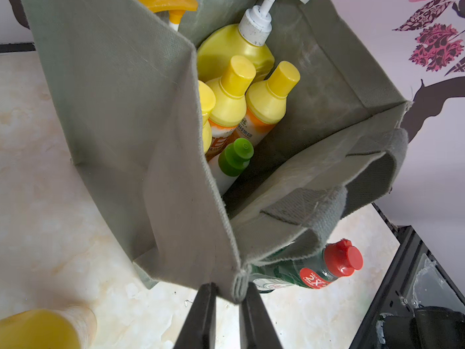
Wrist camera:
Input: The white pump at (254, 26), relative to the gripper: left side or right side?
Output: Right, I think.
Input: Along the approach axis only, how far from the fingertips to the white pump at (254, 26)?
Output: Roughly 22cm.
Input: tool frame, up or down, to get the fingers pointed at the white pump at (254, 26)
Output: The gripper should go up.
